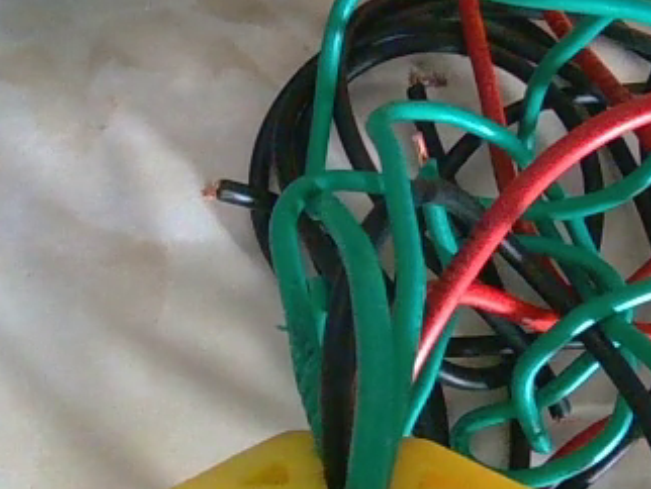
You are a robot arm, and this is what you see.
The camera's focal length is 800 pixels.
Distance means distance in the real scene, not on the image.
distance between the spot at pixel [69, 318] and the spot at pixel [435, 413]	2.3 in
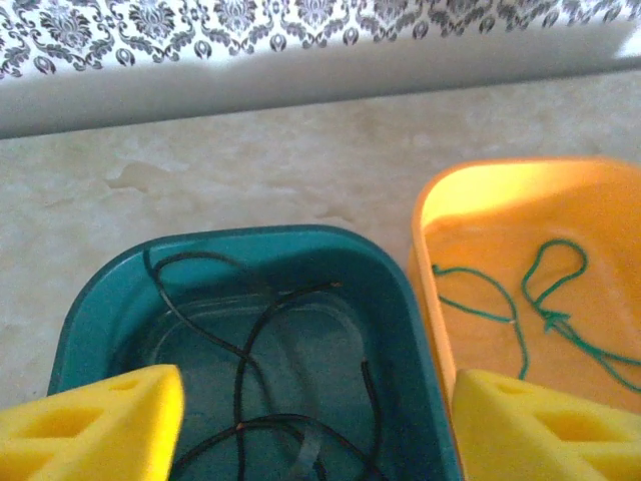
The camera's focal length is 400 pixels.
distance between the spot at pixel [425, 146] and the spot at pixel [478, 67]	4.7 in
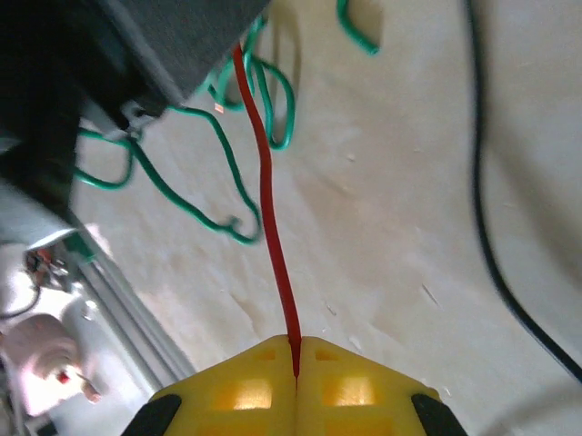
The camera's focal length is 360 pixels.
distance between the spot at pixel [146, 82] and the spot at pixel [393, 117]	2.8 in
